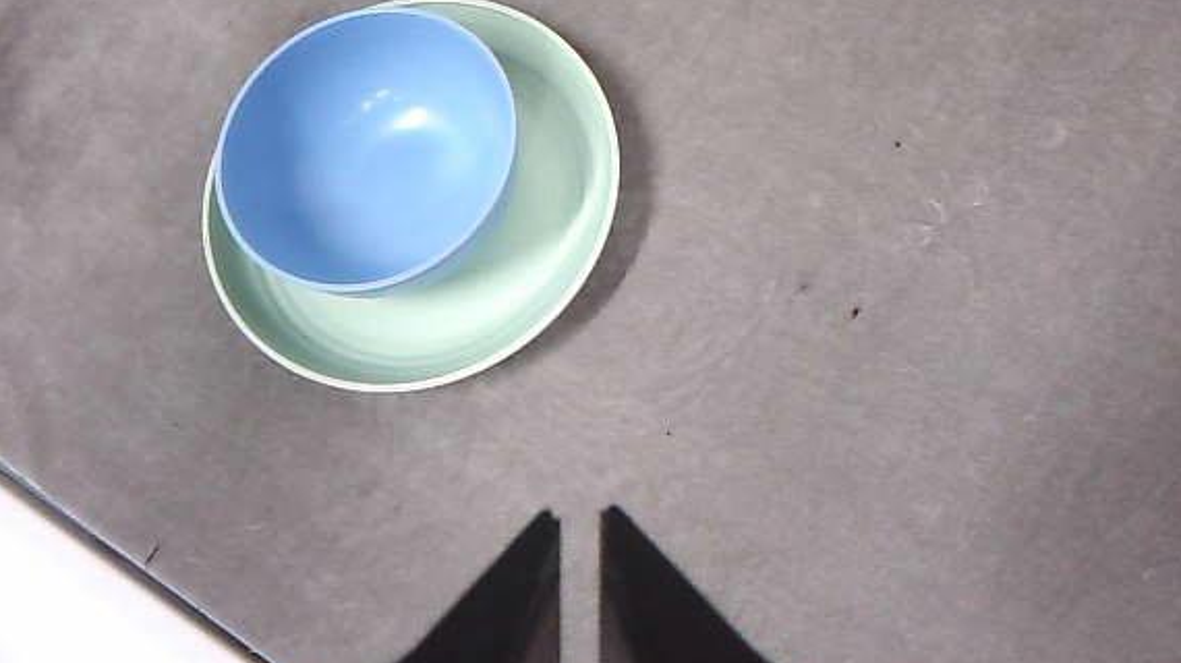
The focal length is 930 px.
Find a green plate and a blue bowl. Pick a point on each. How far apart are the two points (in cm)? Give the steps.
Green plate: pixel (431, 330), depth ≈ 42.6 cm
Blue bowl: pixel (363, 158), depth ≈ 45.9 cm
Gap in the image plane ≈ 9.3 cm
Depth gap = 45.9 − 42.6 = 3.3 cm
Distance = √(gap in the image plane² + depth gap²) = √(9.3² + 3.3²) = 9.9 cm
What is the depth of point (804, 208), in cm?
42.3
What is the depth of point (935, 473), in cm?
38.0
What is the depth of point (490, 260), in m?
0.434
